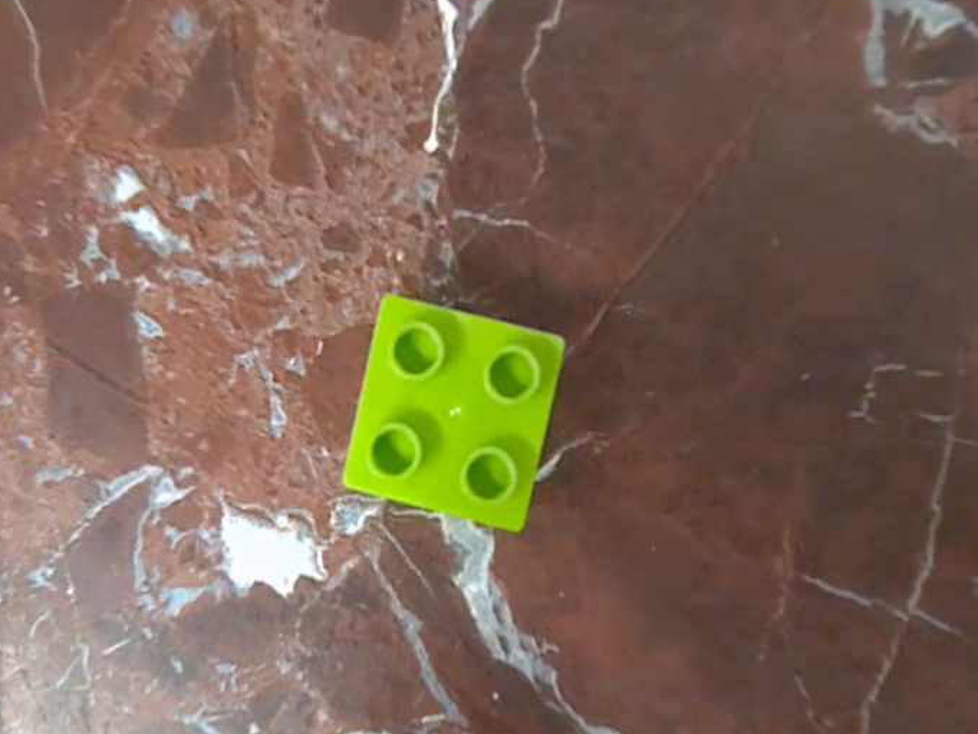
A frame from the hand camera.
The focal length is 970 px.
How much jaw opening does the small green lego brick at (458, 394) require?
0.031 m
